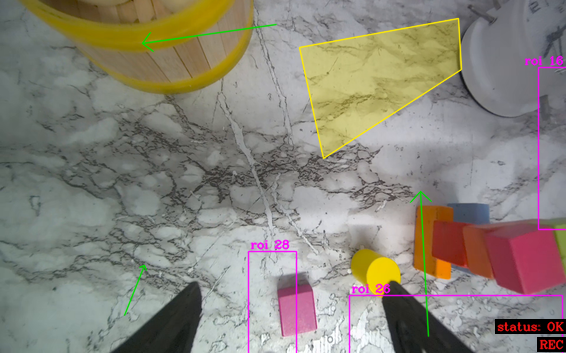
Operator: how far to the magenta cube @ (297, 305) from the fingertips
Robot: 85mm
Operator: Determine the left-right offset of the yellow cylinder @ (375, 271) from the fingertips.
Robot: right 69mm
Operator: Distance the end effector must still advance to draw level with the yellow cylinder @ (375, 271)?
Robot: 51mm
